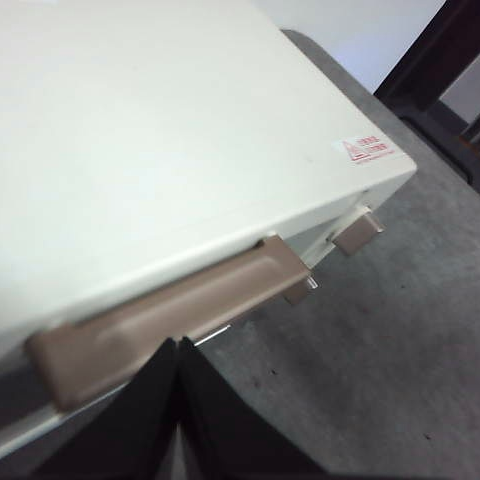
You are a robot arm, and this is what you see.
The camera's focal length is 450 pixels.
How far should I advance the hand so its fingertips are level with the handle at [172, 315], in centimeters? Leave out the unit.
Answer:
5.2
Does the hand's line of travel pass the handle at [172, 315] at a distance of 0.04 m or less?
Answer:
yes
